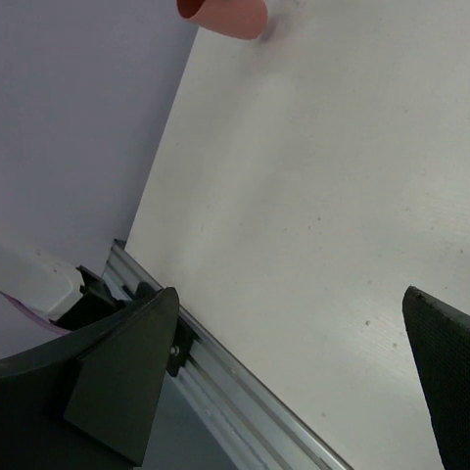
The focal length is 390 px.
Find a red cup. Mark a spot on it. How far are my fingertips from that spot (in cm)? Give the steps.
Where the fingertips would meet: pixel (288, 287), depth ≈ 14.9 cm
Red cup: pixel (237, 19), depth ≈ 51.2 cm
Ahead = object depth − fingertip depth = 51.2 − 14.9 = 36.3 cm
Right of the fingertips ≈ -7.1 cm
Down from the fingertips ≈ -31.6 cm
Distance = √(ahead² + right² + down²) = √(36.3² + (-7.1)² + (-31.6)²) = 48.6 cm
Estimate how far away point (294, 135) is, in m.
0.464
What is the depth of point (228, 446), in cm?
42.7
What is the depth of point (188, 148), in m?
0.664
